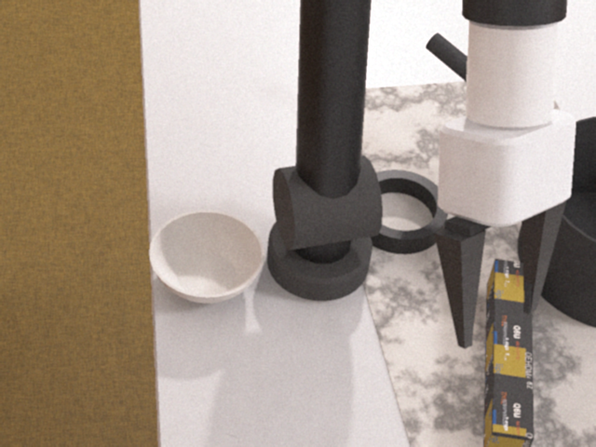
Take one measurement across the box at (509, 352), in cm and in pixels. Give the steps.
Actual span ≈ 4.6 cm
Endpoints: (485, 352), (532, 352)
Span in pixels = 532 - 485 = 47 px
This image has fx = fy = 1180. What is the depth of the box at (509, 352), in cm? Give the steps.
Distance from the camera = focal length * actual span / span in pixels = 1180 * 4.6 / 47 = 115.5 cm
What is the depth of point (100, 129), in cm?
247.8
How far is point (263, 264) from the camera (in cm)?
115.0
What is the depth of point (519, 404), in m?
1.056
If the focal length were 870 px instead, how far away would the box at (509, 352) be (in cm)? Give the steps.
Distance from the camera = focal length * actual span / span in pixels = 870 * 4.6 / 47 = 85.1 cm
